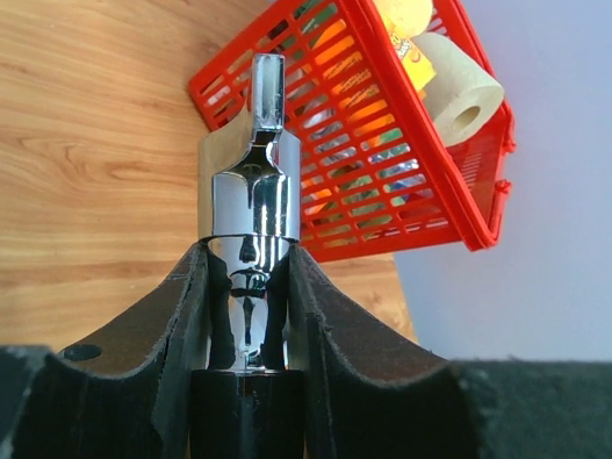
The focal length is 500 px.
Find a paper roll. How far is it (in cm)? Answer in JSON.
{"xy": [465, 93], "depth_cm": 56.9}
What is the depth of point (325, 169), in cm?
51.7
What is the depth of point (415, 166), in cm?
47.6
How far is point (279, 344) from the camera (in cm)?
11.9
